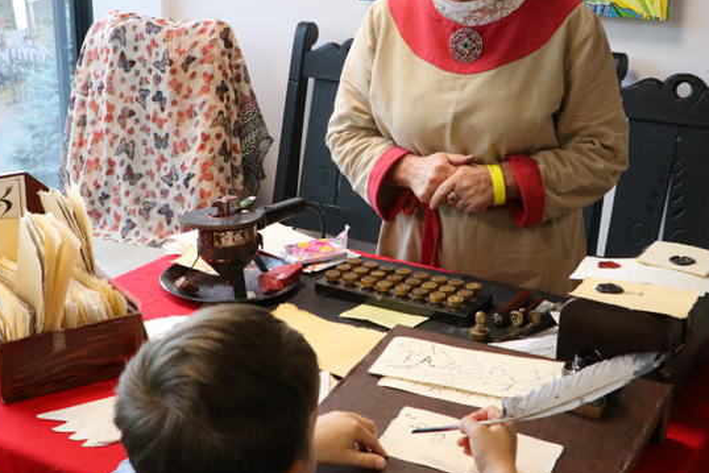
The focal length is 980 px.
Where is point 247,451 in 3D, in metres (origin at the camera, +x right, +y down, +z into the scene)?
(-0.09, 0.19, 0.85)

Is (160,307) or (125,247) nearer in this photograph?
(160,307)

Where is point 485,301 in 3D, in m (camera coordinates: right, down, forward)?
(0.23, 0.12, 1.76)

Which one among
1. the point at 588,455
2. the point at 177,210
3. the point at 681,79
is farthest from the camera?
the point at 177,210

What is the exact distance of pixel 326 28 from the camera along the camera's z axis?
3.19m

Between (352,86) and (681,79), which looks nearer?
(352,86)

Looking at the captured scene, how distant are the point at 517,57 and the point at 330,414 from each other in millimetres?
1008

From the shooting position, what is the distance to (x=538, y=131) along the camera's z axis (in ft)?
6.58

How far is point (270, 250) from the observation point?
2030 mm

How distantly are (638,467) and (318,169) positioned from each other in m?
1.94

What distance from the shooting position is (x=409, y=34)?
210 centimetres

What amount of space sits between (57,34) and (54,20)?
0.18ft

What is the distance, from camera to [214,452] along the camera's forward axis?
84 cm

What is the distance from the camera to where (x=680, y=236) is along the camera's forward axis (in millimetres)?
2617

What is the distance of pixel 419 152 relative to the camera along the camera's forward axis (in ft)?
6.94

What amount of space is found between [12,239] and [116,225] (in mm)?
1592

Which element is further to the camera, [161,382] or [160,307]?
[160,307]

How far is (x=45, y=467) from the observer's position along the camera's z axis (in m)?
1.33

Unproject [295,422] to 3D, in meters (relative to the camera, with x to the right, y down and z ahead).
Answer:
(-0.05, 0.17, 0.88)

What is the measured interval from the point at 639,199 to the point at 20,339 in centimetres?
179

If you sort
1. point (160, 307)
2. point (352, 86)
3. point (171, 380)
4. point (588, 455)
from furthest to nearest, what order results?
1. point (352, 86)
2. point (160, 307)
3. point (588, 455)
4. point (171, 380)

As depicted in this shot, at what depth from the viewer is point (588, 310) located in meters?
1.46

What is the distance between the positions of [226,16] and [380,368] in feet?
7.26
